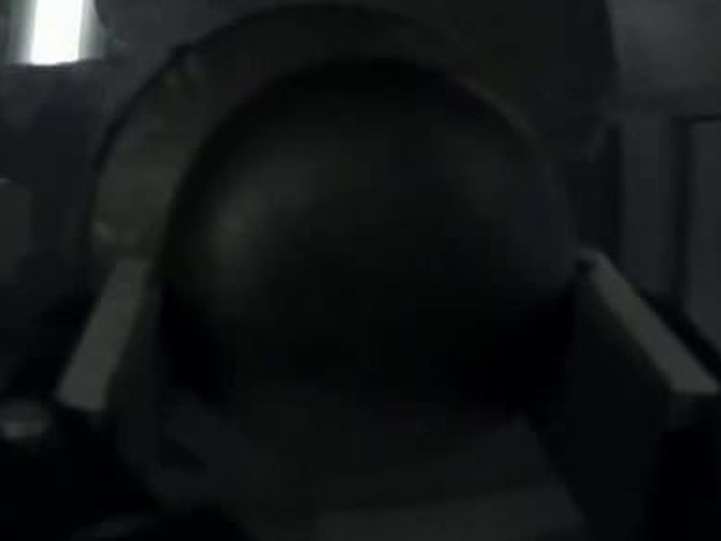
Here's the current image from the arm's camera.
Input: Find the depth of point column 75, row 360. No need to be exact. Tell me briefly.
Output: About 14 cm from the camera.
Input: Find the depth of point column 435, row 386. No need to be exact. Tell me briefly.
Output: About 16 cm from the camera.
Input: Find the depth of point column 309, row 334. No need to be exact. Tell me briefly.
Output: About 16 cm from the camera.
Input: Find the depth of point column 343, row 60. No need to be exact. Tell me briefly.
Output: About 16 cm from the camera.
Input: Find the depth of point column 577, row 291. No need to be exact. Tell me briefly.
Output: About 16 cm from the camera.
